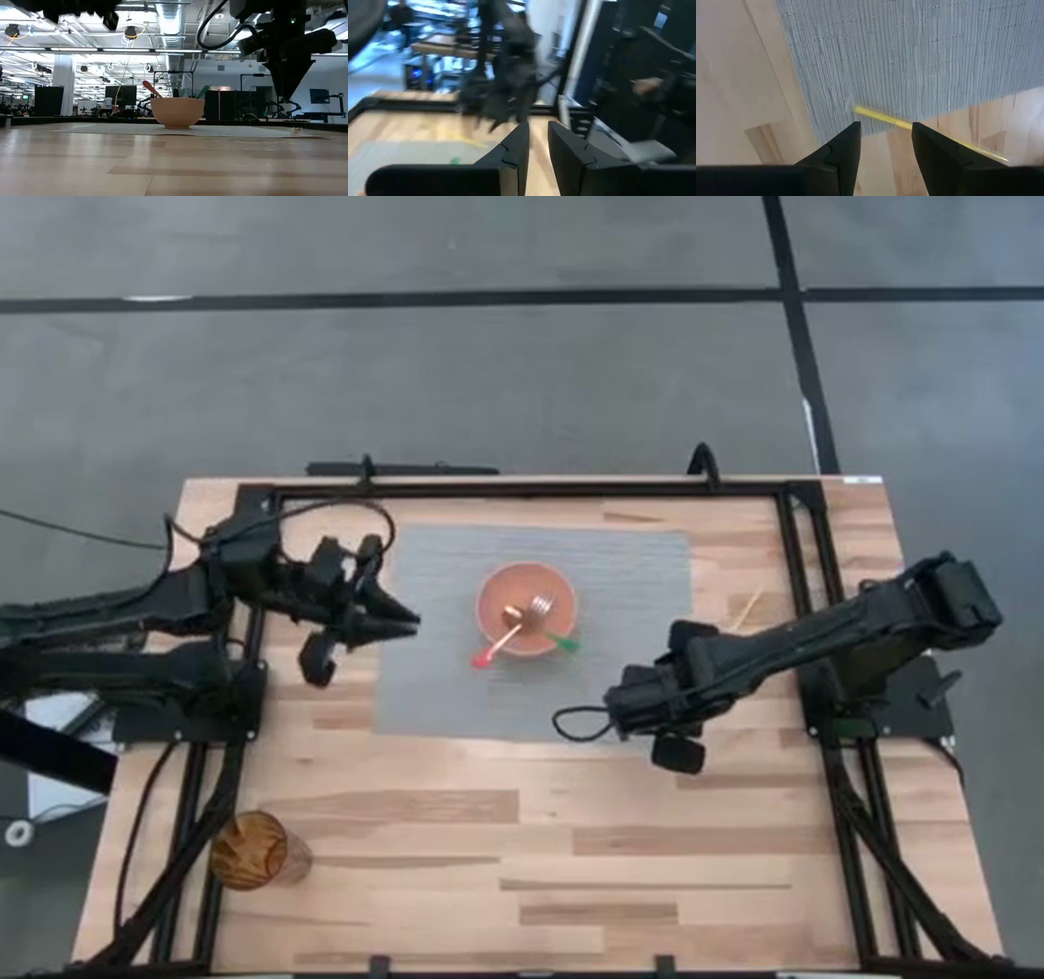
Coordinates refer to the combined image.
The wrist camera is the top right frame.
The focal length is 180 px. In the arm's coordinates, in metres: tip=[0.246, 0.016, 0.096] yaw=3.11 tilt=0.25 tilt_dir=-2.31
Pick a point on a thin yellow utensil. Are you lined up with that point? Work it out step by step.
Thin yellow utensil: at (881, 118)
Going straight down, the gripper lands at: (864, 99)
Error right in the picture ≈ 0.020 m
Error up in the picture ≈ -0.023 m
Picture right, in the arm's axes = (cos(yaw), sin(yaw)) = (cos(3.11), sin(3.11)) = (-1.000, 0.032)
Picture up, in the arm's axes = (-sin(yaw), cos(yaw)) = (-0.032, -1.000)
Move = error right · picture right + error up · picture up = 0.020 · (-1.000, 0.032) + (-0.023) · (-0.032, -1.000) = (-0.019, 0.024) m
New position = tip + move = (0.246, 0.016) + (-0.019, 0.024) = (0.227, 0.040) m
Length of the move = √((-0.019)² + 0.024²) = 0.031 m
Lined up (within 0.02 m)? 0.031 ≥ 0.02, so no
